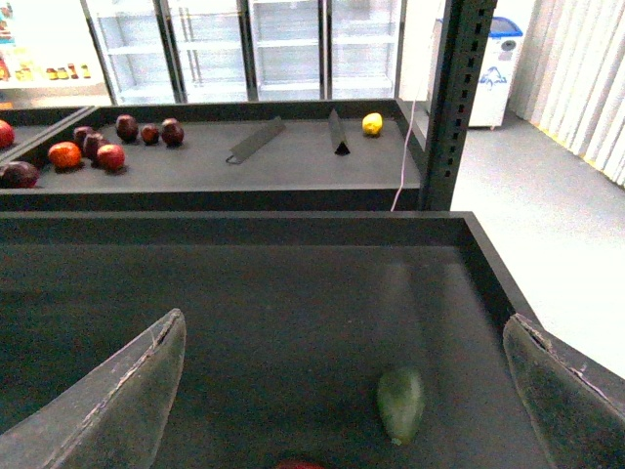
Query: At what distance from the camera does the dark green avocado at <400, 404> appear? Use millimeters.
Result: 466
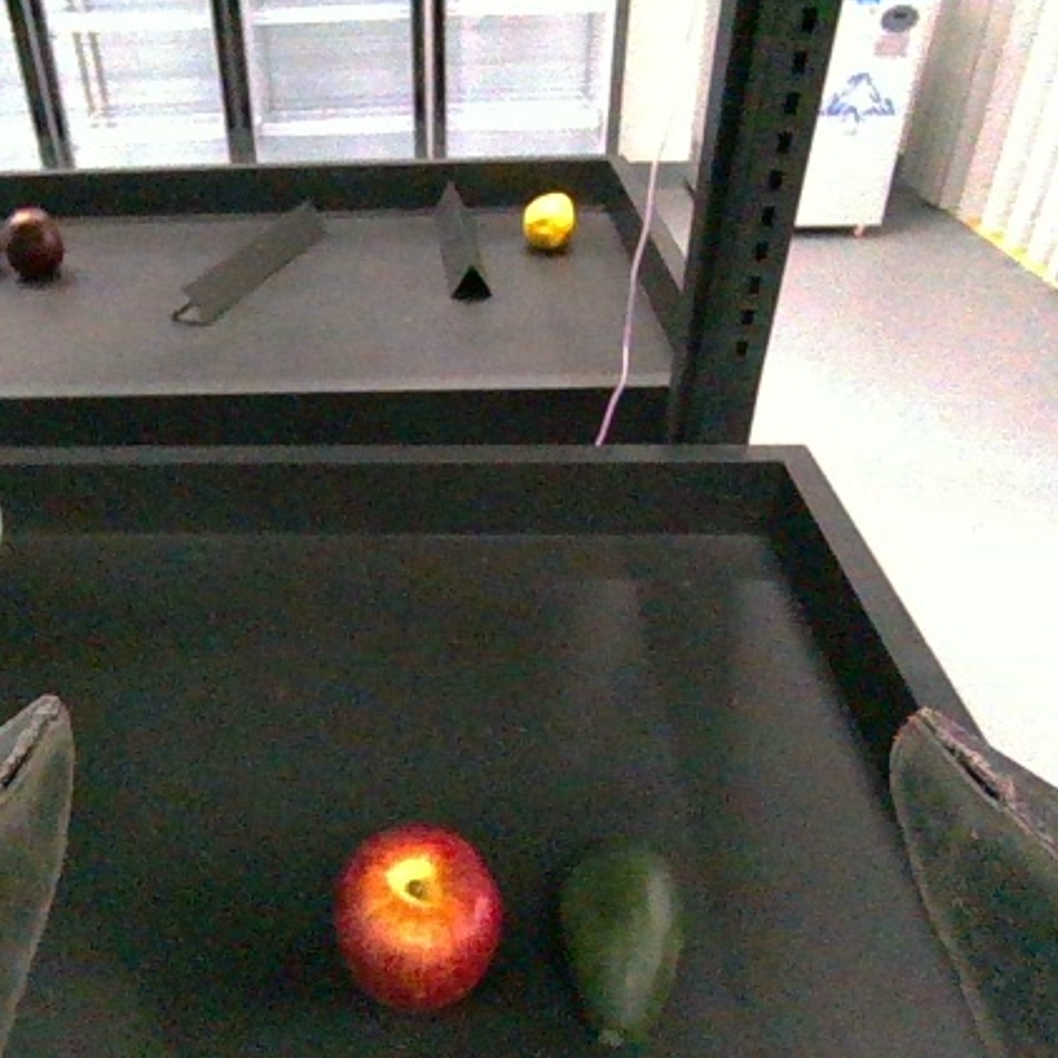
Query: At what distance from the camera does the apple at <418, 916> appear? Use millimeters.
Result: 455
